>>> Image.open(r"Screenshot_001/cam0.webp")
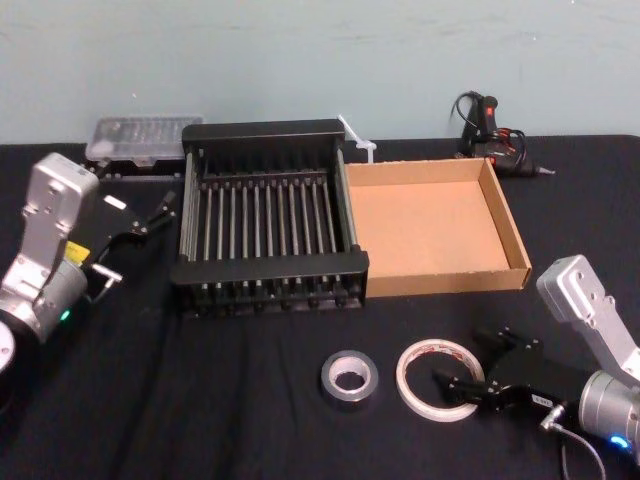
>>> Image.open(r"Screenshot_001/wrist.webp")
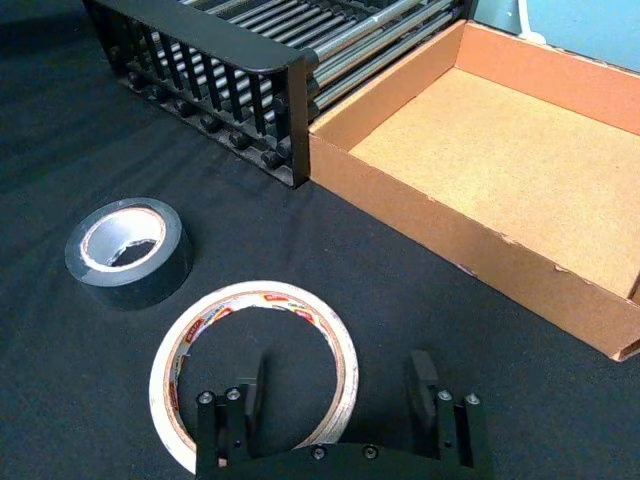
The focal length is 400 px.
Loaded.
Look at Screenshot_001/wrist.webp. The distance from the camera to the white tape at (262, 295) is 20.6 centimeters.
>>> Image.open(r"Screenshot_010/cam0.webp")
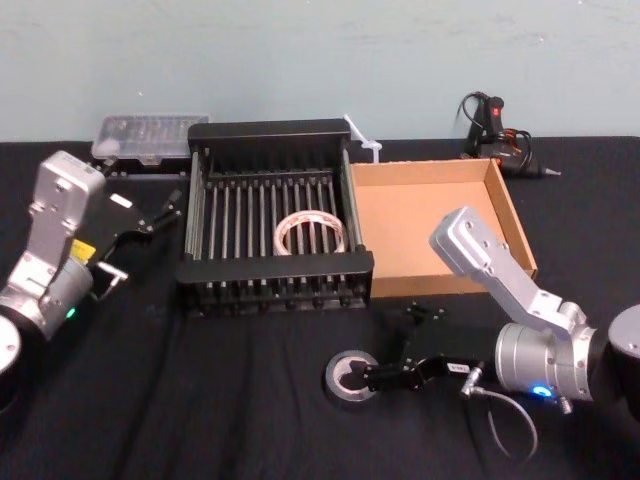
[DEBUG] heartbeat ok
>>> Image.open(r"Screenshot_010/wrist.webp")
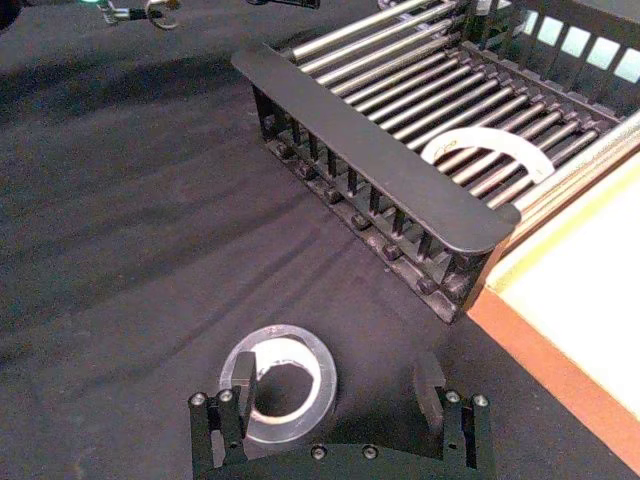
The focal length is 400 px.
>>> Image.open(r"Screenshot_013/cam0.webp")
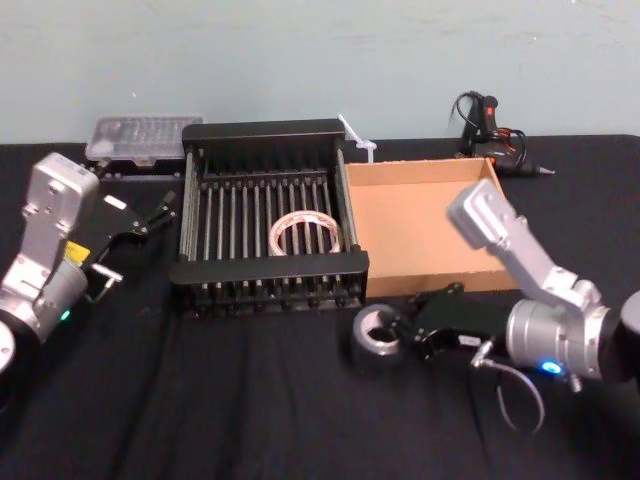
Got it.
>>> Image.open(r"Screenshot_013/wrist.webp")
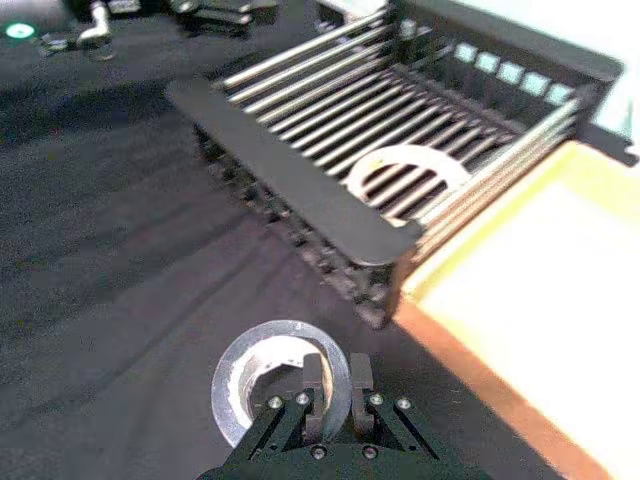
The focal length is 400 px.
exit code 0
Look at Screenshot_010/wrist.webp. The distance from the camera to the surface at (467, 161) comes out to 31.1 centimeters.
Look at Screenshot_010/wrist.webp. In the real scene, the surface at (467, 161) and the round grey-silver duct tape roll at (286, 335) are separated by 20.3 centimeters, point to point.
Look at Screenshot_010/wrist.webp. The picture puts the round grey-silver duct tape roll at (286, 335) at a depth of 21.3 centimeters.
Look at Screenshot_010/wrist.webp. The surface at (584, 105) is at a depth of 32.2 centimeters.
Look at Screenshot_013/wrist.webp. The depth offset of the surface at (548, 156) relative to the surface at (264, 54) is -18.3 centimeters.
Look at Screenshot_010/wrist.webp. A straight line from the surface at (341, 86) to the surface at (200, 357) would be 24.7 centimeters long.
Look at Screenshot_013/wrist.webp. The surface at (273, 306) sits 27.1 centimeters from the camera.
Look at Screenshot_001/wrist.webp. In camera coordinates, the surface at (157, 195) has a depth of 25.9 centimeters.
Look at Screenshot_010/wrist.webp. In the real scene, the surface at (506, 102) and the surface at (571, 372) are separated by 26.1 centimeters, point to point.
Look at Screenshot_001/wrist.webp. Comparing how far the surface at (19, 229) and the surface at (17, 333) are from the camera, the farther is the surface at (19, 229).
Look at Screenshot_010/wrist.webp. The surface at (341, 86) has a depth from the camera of 34.0 centimeters.
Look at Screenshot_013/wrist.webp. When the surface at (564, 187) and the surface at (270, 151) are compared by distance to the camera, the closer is the surface at (270, 151).
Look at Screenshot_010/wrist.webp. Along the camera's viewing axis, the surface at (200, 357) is 23.4 centimeters out.
